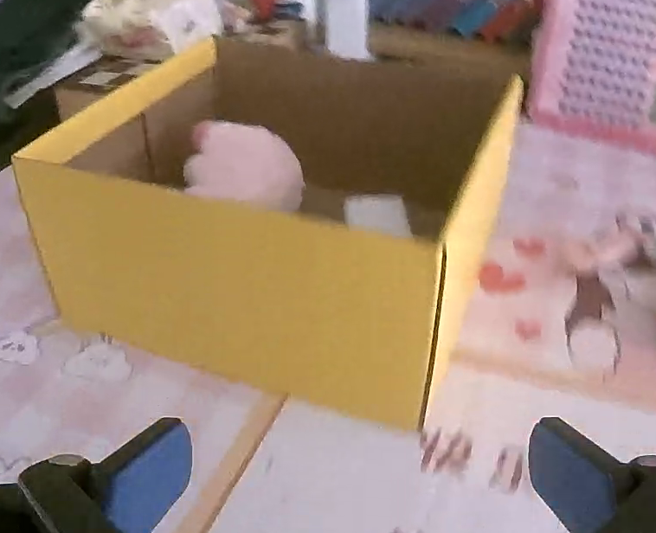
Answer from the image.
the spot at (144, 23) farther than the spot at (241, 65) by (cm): 11
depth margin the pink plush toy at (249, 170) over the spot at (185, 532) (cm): 13
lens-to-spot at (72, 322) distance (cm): 39
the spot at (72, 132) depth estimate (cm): 36
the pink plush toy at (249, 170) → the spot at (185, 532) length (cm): 22
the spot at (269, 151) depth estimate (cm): 41
